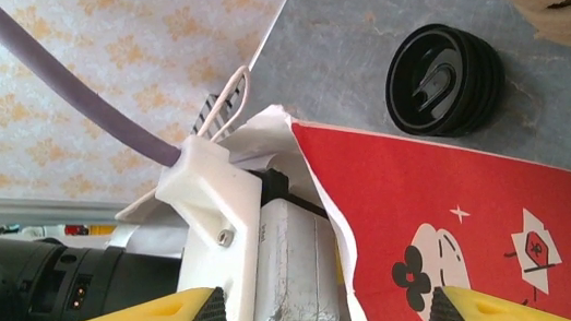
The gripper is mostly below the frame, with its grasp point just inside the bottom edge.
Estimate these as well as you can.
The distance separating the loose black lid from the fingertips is eleven inches.
